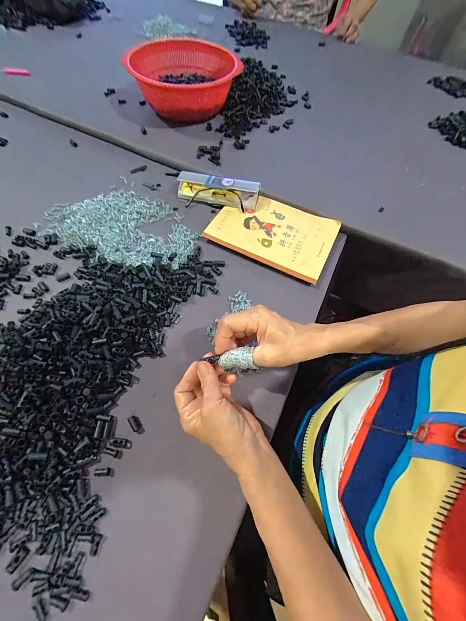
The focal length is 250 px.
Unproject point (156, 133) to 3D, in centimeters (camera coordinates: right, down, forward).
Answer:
(-17.1, -39.6, 56.9)

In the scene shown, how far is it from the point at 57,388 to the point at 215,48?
754 millimetres

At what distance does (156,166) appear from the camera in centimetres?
53.9

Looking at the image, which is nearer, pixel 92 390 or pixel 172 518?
pixel 172 518

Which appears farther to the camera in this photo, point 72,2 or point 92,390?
point 72,2

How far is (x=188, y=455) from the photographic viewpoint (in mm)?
304

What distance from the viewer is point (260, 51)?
85.0cm

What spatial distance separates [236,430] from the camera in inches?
9.74

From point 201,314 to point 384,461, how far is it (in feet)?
0.89

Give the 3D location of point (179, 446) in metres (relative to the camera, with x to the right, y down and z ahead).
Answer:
(-0.065, 0.165, 0.308)

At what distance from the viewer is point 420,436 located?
0.21 m

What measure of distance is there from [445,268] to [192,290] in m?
0.42

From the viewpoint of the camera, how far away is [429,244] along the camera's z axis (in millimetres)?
728

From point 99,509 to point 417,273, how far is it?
59.2cm

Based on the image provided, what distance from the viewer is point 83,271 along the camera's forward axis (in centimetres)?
40.7

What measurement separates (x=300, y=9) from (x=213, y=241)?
1302mm

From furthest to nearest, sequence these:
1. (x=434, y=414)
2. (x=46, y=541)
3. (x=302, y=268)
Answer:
(x=302, y=268), (x=46, y=541), (x=434, y=414)

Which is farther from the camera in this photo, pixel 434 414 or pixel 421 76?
pixel 421 76

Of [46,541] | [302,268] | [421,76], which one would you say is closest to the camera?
[46,541]

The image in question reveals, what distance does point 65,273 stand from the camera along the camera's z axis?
0.40 m

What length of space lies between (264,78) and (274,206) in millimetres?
438

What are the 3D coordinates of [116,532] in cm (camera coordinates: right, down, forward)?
(-12.1, 23.0, 26.4)

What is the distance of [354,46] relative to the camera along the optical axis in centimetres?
92.3
